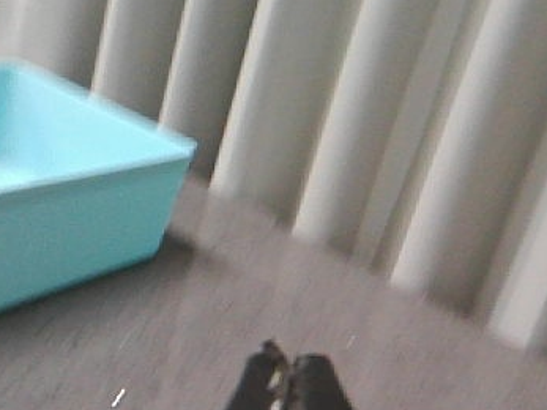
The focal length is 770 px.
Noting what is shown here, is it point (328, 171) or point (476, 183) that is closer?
point (476, 183)

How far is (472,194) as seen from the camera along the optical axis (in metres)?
0.732

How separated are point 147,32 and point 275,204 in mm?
254

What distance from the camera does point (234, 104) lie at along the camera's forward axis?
855 millimetres

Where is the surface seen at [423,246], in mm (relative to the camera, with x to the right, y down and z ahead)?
(148, 41, 758)

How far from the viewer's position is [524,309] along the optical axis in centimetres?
71.9

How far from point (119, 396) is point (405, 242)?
37.1 centimetres

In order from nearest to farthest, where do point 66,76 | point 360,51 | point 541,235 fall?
point 541,235 < point 360,51 < point 66,76

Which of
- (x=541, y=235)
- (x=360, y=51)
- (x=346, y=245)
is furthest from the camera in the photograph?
(x=346, y=245)

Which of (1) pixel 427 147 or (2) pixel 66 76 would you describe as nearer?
(1) pixel 427 147

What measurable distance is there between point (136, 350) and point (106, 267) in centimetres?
10.8

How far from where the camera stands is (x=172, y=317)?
0.603 meters

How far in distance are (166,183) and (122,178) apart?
6.0 centimetres

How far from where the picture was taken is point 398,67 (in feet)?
2.481

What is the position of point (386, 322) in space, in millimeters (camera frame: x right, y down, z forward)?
(102, 105, 692)

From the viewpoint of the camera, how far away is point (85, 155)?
73.1 centimetres

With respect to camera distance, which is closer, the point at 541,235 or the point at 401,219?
the point at 541,235

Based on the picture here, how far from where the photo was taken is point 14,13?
1.033 meters

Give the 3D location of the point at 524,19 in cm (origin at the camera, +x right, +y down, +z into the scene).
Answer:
(22.0, -16.3, 67.4)

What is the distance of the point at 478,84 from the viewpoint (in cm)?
69.8

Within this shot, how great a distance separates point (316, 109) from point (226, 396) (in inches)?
15.15

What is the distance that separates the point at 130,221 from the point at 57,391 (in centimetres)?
17.8

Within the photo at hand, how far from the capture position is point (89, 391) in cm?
49.6
